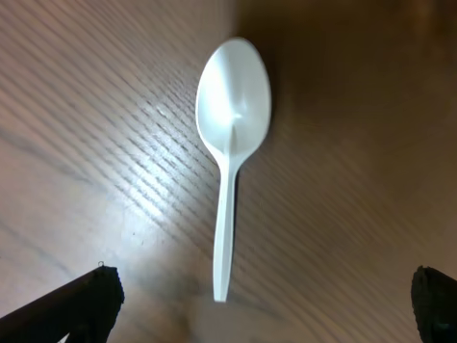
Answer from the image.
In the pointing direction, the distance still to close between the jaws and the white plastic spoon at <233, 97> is 84 mm.
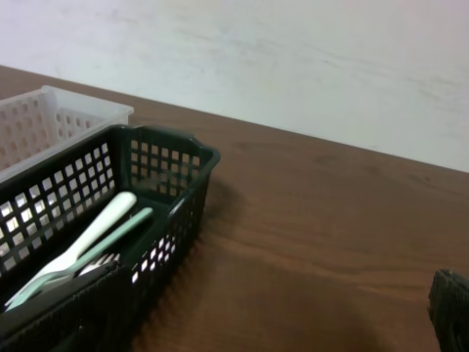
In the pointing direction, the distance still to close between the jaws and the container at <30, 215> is 144 mm.
